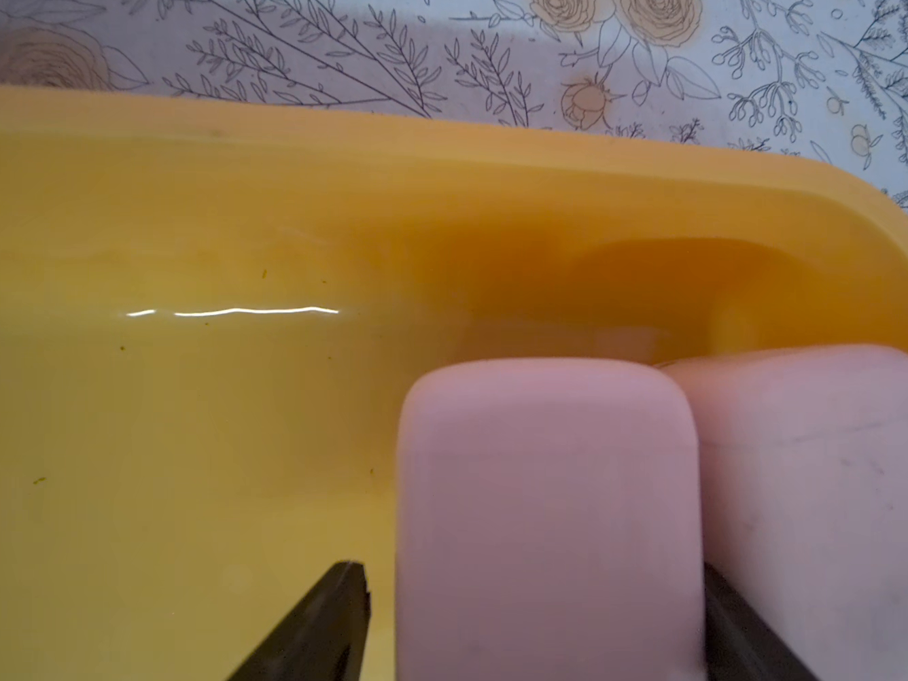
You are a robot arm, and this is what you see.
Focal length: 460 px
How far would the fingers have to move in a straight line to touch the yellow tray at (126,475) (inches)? 4.6 in
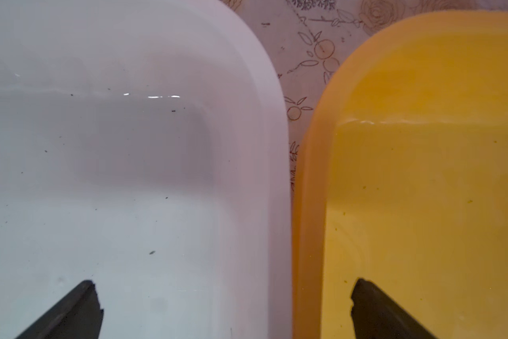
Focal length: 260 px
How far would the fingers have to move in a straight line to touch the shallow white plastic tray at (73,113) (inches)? 4.9 in
